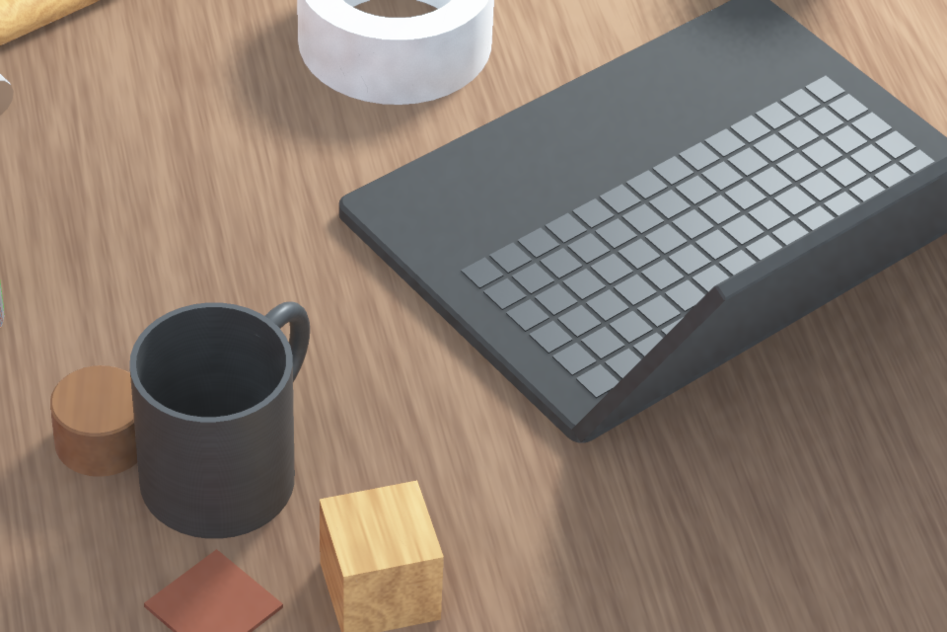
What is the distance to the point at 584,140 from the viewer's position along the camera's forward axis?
1495 millimetres

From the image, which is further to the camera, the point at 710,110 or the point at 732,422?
the point at 710,110

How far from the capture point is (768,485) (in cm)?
134.4

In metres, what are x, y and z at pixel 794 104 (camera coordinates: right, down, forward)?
(0.180, -0.119, 1.521)

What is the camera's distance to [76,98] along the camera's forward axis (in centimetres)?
152.2

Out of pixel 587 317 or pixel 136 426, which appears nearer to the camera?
pixel 136 426

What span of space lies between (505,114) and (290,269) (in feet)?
0.534

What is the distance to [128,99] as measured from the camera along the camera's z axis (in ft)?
4.996

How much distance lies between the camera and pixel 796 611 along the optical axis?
129.0 centimetres

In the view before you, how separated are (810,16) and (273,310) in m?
0.445

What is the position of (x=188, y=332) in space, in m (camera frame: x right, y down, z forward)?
(-0.137, 0.008, 1.305)

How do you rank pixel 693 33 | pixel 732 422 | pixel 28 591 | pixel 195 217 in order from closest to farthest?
1. pixel 28 591
2. pixel 732 422
3. pixel 195 217
4. pixel 693 33

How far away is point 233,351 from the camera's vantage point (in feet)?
4.323

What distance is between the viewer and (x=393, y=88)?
1519 millimetres

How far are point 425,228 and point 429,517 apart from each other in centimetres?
23.0

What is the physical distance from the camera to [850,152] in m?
1.496

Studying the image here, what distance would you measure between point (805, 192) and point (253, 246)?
30.1 centimetres
